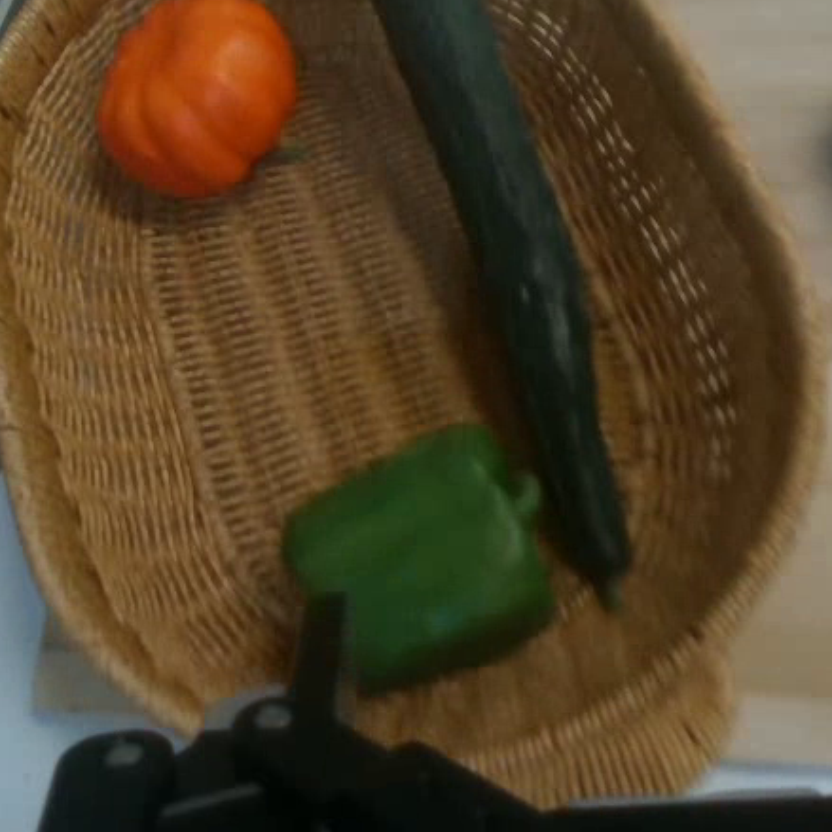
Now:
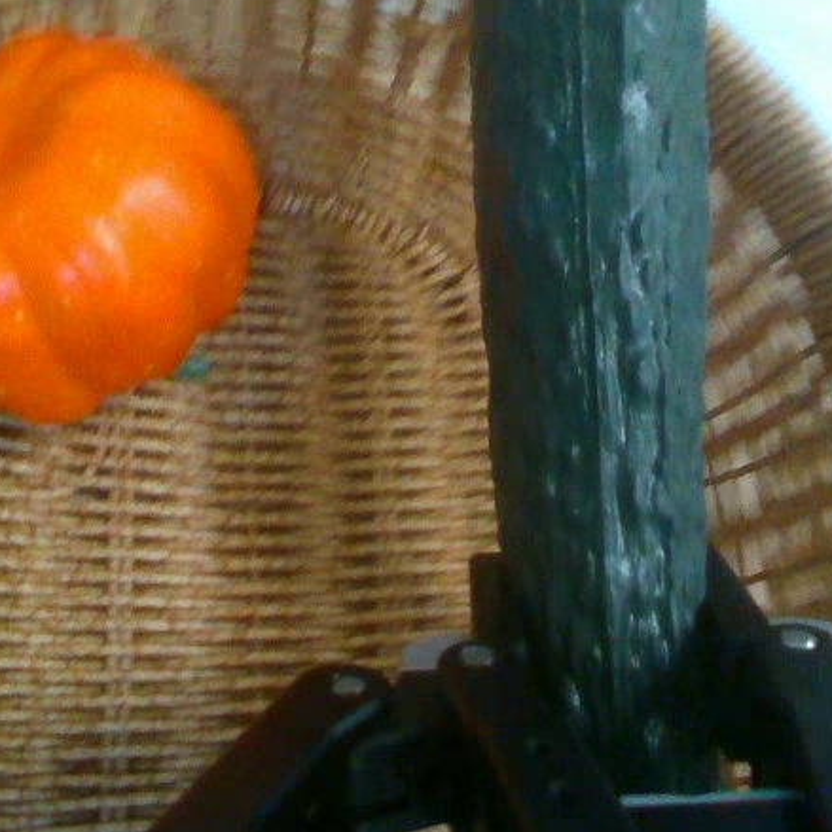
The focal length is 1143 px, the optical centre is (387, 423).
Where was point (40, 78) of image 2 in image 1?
[167, 20]
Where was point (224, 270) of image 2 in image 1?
[281, 75]
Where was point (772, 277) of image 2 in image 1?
out of view
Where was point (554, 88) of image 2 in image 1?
out of view
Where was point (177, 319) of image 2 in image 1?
[266, 104]
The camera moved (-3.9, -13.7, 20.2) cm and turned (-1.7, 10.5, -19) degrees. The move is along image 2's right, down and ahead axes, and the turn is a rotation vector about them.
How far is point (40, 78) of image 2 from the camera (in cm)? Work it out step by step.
Match in image 1: (167, 20)
Lens distortion: small
With the camera's turn undone = (167, 20) rotated by (1.7, -10.5, 19) degrees = (100, -124)
Parallax in y = -124 − 78 = -202 px
Pixels from centre = -124 − 423 = -547 px
Depth = (focal length × move down − pixels from centre × move ahead) ÷ parallax = (1143 × (-13.7) − (-547) × 20.2) ÷ (-202) = (-15659.1 − (-11049.4)) ÷ (-202) = -4609.7 ÷ (-202) = 22.8 cm
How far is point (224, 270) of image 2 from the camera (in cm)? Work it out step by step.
Match in image 1: (281, 75)
Lens distortion: small
With the camera's turn undone = (281, 75) rotated by (1.7, -10.5, 19) degrees = (197, -22)
Parallax in y = -22 − 270 = -292 px
Pixels from centre = -22 − 423 = -445 px
Depth = (focal length × move down − pixels from centre × move ahead) ÷ parallax = (1143 × (-13.7) − (-445) × 20.2) ÷ (-292) = (-15659.1 − (-8989)) ÷ (-292) = -6670.1 ÷ (-292) = 22.8 cm
